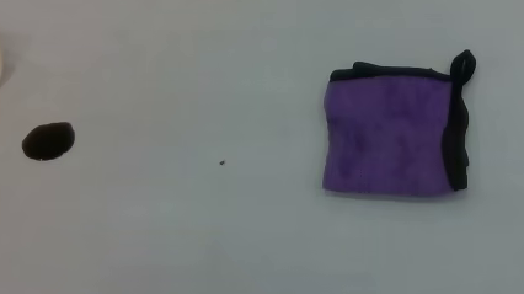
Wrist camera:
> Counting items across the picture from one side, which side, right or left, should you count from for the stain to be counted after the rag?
right
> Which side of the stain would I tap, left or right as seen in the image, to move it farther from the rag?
right
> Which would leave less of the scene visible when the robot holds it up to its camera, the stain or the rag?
the rag
